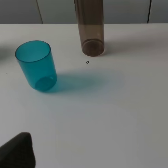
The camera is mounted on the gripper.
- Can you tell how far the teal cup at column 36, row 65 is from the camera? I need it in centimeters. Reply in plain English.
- The teal cup at column 36, row 65 appears at a camera distance of 42.1 centimeters.
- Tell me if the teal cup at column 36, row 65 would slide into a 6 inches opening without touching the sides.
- yes
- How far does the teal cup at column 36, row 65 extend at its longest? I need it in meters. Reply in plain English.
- The estimated length of the teal cup at column 36, row 65 is 0.111 meters.
